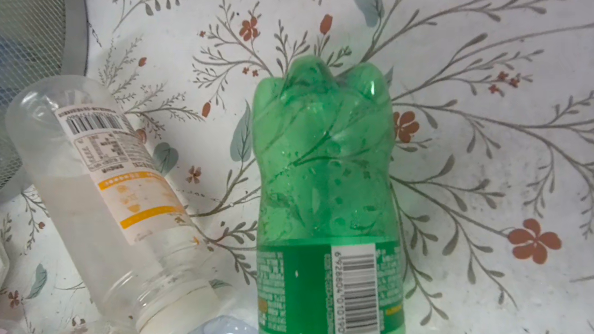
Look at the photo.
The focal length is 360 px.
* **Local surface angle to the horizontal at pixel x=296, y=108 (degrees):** 3
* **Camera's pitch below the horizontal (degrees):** 67
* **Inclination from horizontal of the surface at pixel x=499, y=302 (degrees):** 0
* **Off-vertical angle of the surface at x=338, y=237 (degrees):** 62
